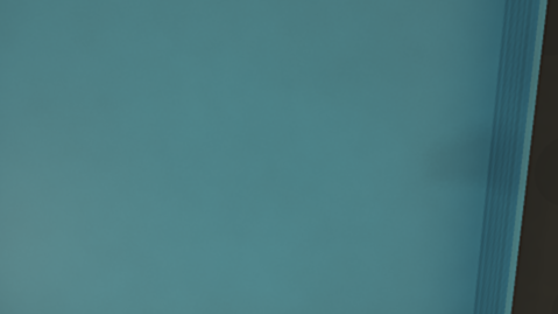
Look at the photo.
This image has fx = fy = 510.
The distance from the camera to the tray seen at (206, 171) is 19.2 cm.
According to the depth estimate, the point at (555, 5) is 19.5 cm from the camera.
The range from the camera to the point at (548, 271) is 21.0 cm.
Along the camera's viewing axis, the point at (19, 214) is 19.0 cm out.
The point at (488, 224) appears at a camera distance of 19.7 cm.
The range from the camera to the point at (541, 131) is 20.1 cm.
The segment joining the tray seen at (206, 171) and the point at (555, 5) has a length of 14.1 cm.
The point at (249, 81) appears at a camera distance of 18.8 cm.
